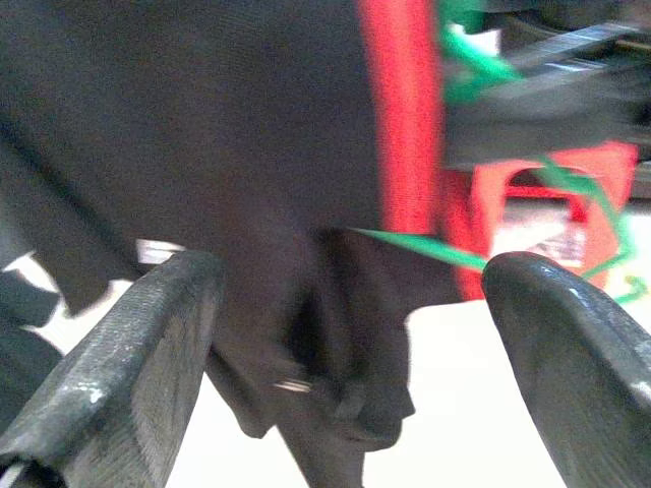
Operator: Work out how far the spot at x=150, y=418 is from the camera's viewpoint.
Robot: 6.3 cm.
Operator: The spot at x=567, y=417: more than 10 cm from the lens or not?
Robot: No.
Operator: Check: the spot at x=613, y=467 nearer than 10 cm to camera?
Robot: Yes.
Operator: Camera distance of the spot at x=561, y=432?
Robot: 7.1 cm.
